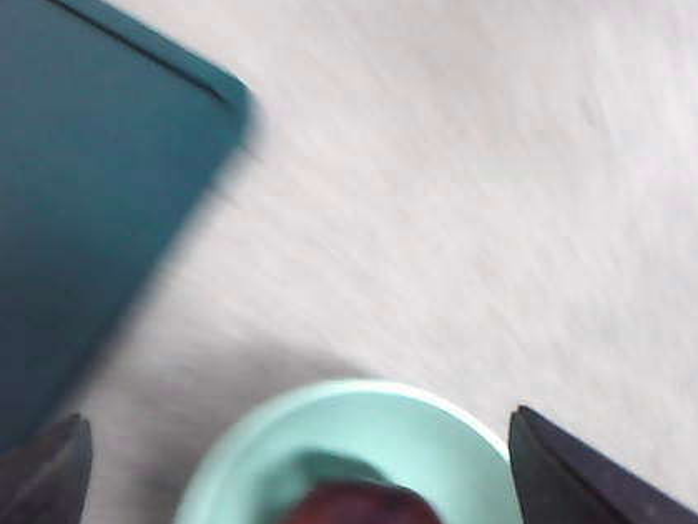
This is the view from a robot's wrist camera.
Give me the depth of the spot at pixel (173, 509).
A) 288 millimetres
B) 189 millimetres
A)
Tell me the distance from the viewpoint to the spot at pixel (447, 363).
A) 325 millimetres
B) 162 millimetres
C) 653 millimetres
A)
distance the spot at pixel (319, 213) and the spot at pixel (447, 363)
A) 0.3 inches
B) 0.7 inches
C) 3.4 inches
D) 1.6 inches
C)
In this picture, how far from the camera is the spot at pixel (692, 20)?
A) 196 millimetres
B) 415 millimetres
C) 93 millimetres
B)
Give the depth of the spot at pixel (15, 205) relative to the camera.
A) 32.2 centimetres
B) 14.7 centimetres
A)
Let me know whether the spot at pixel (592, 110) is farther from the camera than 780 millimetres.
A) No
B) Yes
A)
